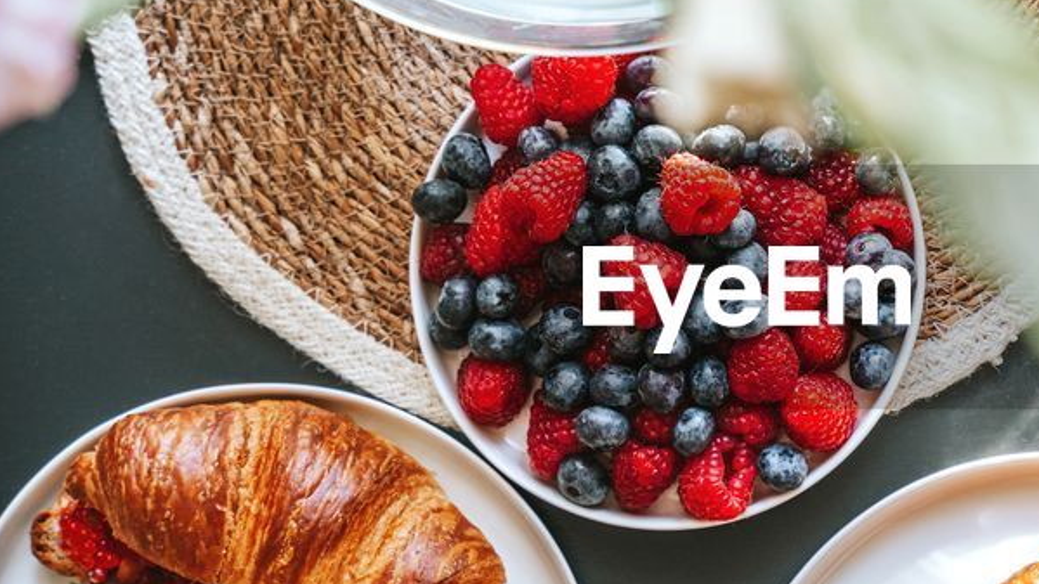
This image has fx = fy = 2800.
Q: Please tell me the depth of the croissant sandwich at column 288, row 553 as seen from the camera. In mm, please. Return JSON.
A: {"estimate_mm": 823}
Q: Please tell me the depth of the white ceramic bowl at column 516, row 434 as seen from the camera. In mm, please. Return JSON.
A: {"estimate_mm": 851}
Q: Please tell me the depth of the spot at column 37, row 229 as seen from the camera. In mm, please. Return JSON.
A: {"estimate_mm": 877}
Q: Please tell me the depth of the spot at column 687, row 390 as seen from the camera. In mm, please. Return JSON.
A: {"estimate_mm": 835}
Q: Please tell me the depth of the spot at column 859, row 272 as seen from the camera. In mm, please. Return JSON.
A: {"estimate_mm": 840}
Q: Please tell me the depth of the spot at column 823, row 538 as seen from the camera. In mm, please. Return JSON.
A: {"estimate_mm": 866}
